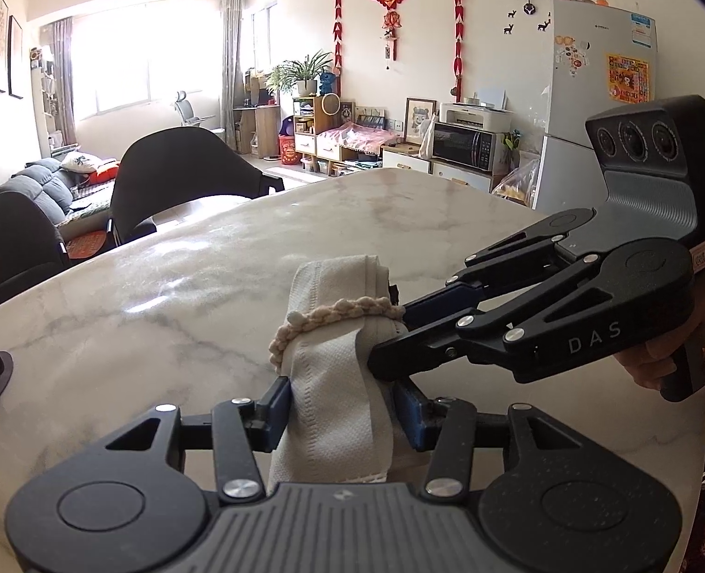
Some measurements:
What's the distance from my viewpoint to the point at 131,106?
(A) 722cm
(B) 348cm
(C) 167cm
B

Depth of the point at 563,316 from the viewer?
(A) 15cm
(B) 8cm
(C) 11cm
C

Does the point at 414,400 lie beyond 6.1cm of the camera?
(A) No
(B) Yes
B

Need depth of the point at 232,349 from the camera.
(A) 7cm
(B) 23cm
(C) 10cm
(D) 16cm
B

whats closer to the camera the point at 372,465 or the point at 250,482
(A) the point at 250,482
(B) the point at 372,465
A

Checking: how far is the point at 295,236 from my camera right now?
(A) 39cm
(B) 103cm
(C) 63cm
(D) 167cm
A

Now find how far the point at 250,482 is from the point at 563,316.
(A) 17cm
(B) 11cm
B

